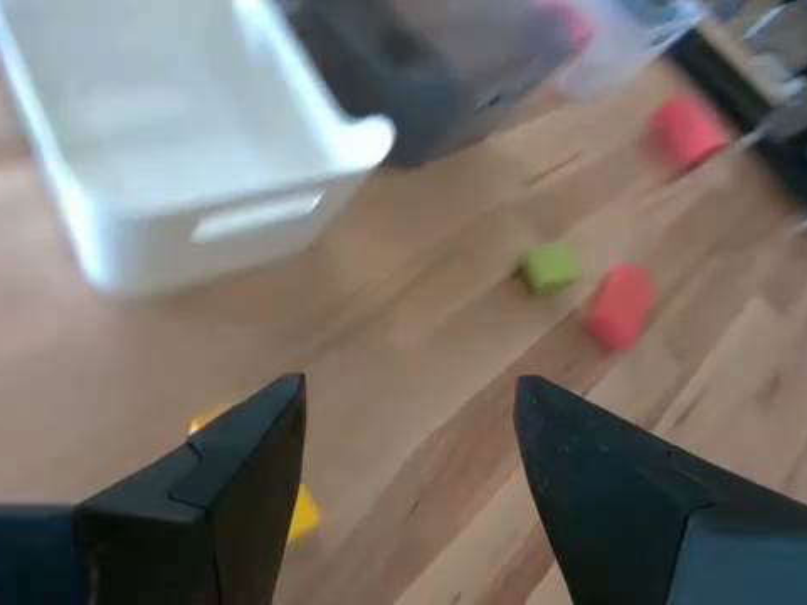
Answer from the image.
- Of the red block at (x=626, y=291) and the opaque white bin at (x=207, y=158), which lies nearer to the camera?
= opaque white bin
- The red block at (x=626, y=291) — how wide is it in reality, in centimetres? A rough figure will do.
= 4
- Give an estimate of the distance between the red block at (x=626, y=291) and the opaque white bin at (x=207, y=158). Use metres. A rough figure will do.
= 0.28
